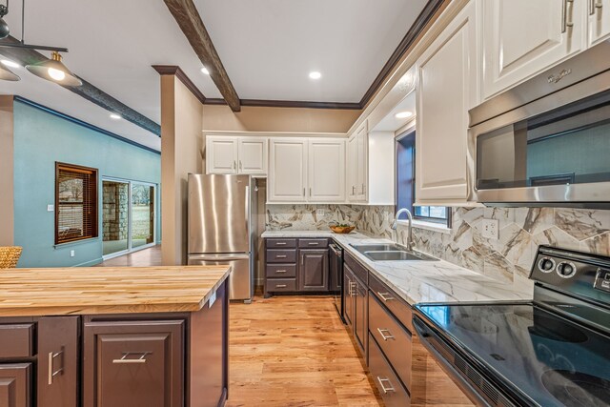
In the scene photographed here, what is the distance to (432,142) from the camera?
1.57 meters

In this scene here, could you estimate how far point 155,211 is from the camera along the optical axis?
802 centimetres

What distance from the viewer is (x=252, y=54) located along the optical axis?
2877mm

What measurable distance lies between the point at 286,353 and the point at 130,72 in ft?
11.7

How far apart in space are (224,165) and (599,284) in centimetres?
372

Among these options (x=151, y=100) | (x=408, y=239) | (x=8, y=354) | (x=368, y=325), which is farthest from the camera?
(x=151, y=100)

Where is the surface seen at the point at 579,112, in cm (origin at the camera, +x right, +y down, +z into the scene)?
(76, -25, 76)

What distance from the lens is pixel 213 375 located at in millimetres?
1545

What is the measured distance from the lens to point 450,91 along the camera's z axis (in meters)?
1.41

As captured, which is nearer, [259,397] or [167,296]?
[167,296]

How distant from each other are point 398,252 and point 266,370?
1.50 m

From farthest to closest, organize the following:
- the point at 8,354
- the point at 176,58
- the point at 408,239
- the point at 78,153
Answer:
the point at 78,153 > the point at 176,58 > the point at 408,239 > the point at 8,354

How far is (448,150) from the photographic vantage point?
1.41 meters

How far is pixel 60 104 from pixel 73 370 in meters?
4.75

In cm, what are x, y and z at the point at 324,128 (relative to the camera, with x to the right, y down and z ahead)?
(31, -118, 431)

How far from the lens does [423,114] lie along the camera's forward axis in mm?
1680

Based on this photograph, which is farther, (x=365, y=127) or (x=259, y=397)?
(x=365, y=127)

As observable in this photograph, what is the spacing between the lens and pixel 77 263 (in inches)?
203

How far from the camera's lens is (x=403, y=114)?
2.51 metres

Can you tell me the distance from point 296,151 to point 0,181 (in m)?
4.21

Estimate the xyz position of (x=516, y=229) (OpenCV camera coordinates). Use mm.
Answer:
(1086, 132, 1419)

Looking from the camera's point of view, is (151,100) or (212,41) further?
(151,100)

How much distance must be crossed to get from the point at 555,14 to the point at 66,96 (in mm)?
5266
